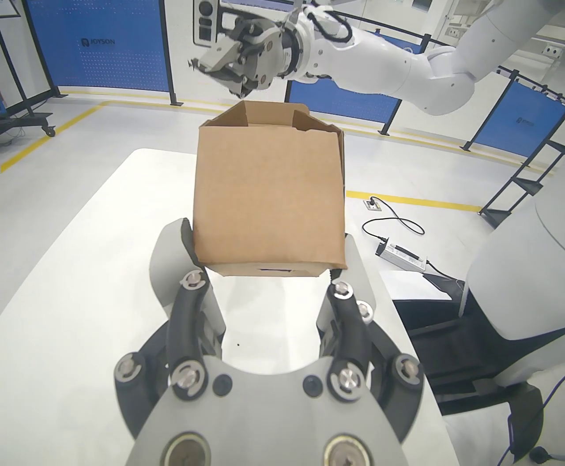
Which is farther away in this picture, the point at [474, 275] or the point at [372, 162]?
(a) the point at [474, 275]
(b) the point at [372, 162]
b
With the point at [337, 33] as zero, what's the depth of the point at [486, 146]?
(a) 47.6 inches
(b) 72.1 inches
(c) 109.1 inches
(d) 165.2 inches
c
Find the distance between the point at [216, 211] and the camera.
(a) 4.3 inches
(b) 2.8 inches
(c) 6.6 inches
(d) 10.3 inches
a
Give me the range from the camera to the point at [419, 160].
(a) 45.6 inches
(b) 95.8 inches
b
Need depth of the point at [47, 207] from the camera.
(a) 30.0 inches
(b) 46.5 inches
b
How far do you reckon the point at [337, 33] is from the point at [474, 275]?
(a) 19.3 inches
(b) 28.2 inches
a
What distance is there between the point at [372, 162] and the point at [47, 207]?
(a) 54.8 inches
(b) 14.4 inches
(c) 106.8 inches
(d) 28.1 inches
c
